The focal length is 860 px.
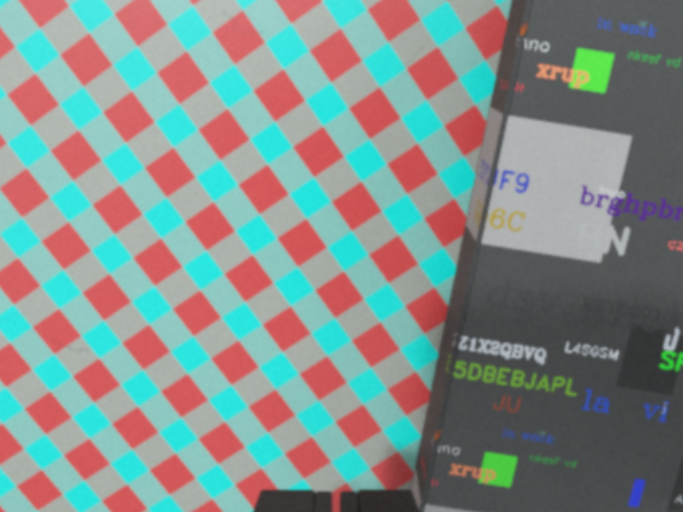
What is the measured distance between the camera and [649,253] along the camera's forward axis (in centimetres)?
18.8

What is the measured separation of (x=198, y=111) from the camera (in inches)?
7.78

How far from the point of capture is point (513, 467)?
0.201 metres

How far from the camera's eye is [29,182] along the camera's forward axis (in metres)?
0.202

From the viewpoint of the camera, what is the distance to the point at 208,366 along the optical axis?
0.704 feet

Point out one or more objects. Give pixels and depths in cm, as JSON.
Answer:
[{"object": "book", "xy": [656, 256], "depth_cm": 18.8}]

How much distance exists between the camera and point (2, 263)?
20.7 centimetres

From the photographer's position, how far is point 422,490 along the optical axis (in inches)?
8.07

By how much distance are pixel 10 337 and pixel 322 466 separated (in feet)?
0.279

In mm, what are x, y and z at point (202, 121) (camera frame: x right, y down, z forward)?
(-32, -31, 198)

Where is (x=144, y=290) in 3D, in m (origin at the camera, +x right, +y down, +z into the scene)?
(-0.048, 0.008, 0.209)

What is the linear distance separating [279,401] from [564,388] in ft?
0.229

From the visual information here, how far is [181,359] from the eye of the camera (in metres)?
0.214
